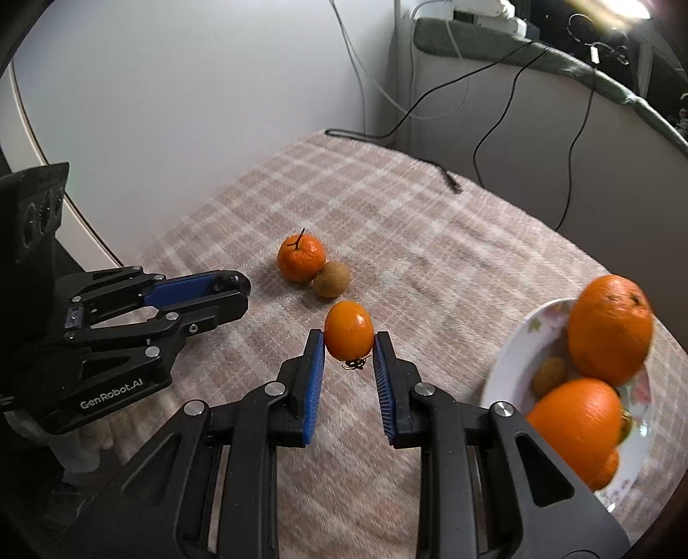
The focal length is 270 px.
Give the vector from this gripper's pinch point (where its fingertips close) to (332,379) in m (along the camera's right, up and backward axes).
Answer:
(-0.010, -0.034, -0.034)

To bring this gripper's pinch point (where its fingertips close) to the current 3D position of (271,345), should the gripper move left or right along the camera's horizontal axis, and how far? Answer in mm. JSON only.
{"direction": "left", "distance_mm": 54}

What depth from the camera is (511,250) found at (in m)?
0.214

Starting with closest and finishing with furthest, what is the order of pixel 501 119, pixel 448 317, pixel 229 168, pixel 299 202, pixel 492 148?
pixel 448 317 < pixel 299 202 < pixel 229 168 < pixel 501 119 < pixel 492 148

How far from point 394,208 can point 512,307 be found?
0.144 m

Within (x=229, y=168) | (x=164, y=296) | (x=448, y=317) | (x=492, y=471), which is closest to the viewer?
(x=492, y=471)

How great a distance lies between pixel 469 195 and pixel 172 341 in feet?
0.969

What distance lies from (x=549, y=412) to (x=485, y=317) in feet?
0.314

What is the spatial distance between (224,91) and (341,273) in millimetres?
280

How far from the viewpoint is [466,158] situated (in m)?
0.492

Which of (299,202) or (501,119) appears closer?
(299,202)

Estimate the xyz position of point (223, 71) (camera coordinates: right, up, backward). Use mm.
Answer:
(-151, 249, -233)

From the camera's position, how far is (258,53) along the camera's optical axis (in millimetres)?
247

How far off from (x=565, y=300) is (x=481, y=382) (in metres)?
0.086

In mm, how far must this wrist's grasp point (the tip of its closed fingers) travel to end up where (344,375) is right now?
47

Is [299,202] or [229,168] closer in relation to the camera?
[299,202]

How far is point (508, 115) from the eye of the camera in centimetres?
36.0

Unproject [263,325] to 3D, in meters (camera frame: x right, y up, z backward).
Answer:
(-0.062, -0.041, -0.190)

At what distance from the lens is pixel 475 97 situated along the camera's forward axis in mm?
381

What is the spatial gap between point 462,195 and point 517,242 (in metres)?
0.081

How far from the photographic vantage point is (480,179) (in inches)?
19.80

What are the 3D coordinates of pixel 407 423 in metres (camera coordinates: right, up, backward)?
(0.017, -0.043, -0.064)

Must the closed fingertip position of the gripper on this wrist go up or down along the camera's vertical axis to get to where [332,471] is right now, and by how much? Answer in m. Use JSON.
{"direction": "down", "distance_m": 0.081}

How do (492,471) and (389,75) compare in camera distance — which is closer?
(492,471)

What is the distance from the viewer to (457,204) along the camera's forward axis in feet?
0.831

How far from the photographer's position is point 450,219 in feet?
0.792

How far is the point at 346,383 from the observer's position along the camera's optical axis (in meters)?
0.161
